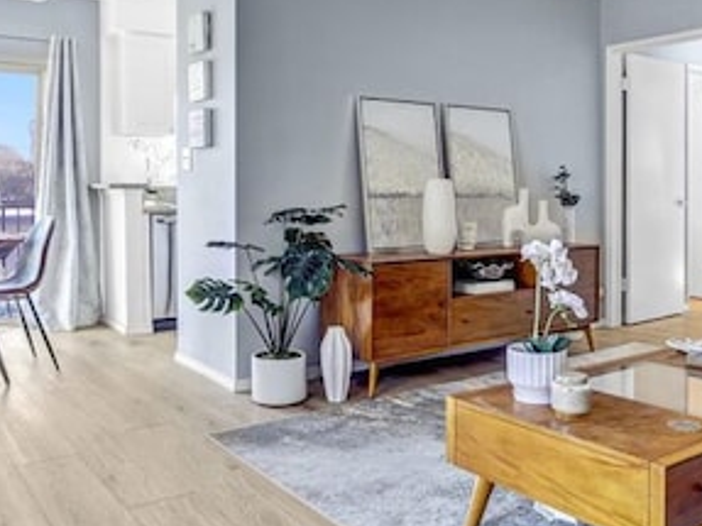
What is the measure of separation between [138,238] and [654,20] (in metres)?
3.95

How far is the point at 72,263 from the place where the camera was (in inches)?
216

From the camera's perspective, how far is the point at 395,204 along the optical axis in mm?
4304

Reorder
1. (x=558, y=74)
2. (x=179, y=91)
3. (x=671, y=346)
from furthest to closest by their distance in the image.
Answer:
(x=558, y=74), (x=179, y=91), (x=671, y=346)

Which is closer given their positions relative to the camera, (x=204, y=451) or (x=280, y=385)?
(x=204, y=451)

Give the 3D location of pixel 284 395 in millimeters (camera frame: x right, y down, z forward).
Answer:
(-314, 619, 3634)

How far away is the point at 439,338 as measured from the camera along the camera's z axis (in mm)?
4058

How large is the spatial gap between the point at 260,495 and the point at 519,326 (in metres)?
2.23

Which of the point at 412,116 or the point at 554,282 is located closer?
the point at 554,282

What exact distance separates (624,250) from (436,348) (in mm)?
2285

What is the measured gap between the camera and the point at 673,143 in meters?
5.86

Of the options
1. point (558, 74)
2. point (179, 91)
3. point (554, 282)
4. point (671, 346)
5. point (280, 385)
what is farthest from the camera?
point (558, 74)

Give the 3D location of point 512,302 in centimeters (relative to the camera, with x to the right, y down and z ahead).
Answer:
(94, 21, 433)

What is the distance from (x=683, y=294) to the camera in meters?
6.04

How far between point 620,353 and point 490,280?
4.76ft

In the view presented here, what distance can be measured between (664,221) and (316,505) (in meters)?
4.31

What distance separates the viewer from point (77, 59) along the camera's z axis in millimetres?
5574

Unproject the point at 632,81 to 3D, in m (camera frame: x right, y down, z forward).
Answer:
(2.13, -1.38, 5.47)

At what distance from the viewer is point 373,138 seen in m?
4.21

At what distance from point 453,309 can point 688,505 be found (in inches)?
91.9

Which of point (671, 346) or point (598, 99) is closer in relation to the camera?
point (671, 346)

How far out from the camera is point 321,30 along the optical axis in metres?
3.97

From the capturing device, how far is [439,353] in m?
4.07
